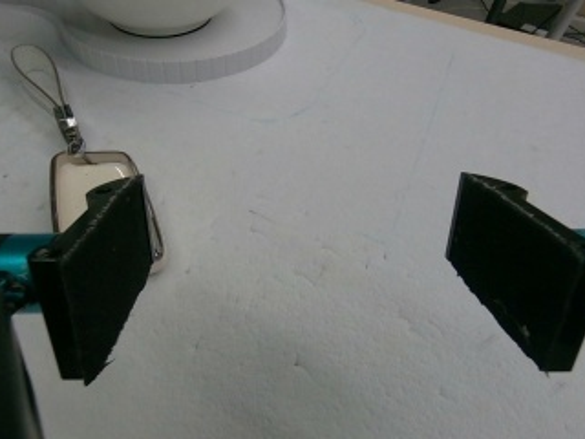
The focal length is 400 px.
How far is pixel (437, 150) from where the picture was taken?
A) 10.8 cm
B) 49.6 cm
C) 23.1 cm
D) 5.0 cm
=> C)
How far apart are pixel (141, 266) and pixel (222, 79) in real space, point to point?
A) 19.0 cm
B) 28.3 cm
=> A)
Checking: how far is pixel (355, 317) from my camera right now?
A) 15.9 cm
B) 23.5 cm
=> A)
Do you think pixel (406, 64) or pixel (379, 337) is closer to the camera?
A) pixel (406, 64)
B) pixel (379, 337)
=> B)
How far are pixel (437, 150) and pixel (355, 317) from each other?
A) 12.1 cm
B) 18.7 cm
=> A)
Measured from the camera, is pixel (141, 266) farther than pixel (222, 79)?
A) No
B) Yes
=> A)
